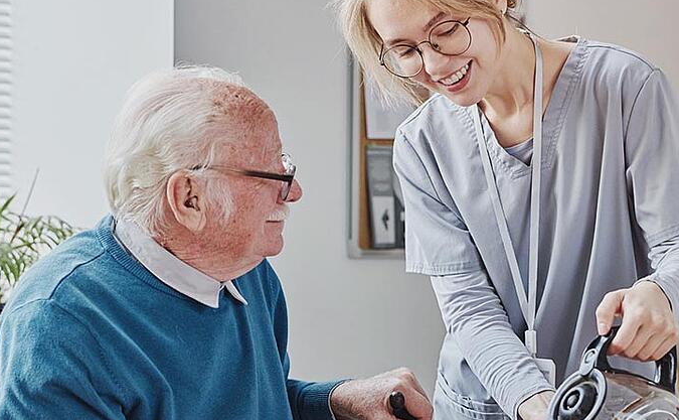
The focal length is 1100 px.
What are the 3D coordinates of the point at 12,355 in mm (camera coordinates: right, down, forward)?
(-384, 170, 1301)

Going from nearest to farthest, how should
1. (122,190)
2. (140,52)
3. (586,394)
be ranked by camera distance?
(586,394), (122,190), (140,52)

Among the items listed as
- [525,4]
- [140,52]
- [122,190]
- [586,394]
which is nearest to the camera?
[586,394]

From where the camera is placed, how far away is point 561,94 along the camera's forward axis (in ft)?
5.57

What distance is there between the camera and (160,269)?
4.75 ft

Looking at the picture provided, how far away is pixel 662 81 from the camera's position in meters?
1.64

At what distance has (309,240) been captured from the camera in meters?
2.90

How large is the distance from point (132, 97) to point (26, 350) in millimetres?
361

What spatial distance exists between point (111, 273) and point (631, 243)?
77 cm

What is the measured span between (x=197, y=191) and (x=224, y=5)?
4.56 feet

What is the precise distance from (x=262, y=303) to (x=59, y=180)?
110cm

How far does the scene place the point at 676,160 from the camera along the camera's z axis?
1.59m

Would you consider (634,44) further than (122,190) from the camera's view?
Yes

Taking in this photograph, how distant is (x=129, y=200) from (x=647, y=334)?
671mm

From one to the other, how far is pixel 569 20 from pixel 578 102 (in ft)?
6.10

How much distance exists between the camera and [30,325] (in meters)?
1.32

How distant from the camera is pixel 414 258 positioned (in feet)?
5.94

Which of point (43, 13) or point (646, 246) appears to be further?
point (43, 13)

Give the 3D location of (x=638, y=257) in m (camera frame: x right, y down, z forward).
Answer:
(0.46, 0.07, 1.70)

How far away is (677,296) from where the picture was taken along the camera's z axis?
4.73 feet

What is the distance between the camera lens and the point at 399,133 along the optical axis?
1.86m

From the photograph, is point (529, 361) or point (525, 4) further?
point (525, 4)

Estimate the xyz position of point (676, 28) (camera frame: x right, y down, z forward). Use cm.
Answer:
(113, -60, 367)
